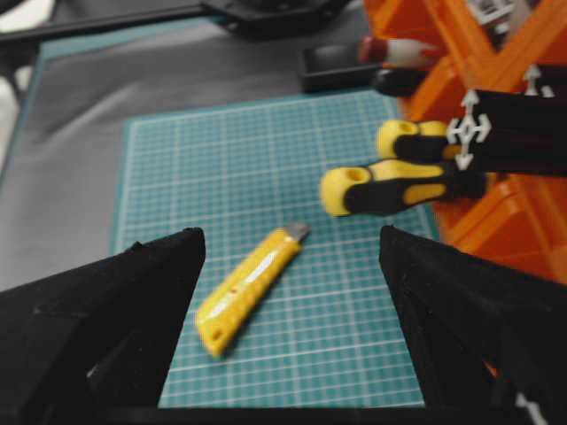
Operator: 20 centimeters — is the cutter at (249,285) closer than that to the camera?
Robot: no
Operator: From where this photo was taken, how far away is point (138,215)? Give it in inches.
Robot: 20.7 inches
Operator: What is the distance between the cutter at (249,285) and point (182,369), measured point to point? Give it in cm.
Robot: 8.2 centimeters
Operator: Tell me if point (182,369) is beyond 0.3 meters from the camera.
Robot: yes
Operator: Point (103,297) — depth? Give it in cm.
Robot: 9.1 centimeters
